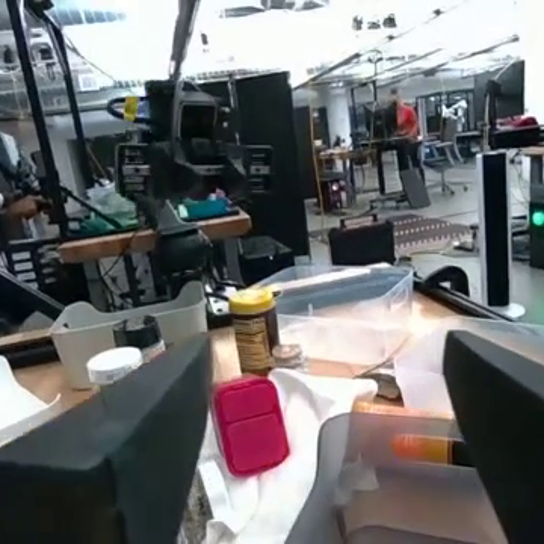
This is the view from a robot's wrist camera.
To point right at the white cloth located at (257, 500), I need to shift 3 centimeters to the left and 21 centimeters down.
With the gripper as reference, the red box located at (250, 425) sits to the left.
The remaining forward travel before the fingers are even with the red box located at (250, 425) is 20 centimeters.
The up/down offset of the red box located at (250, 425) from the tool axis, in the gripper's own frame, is 18 centimeters down.
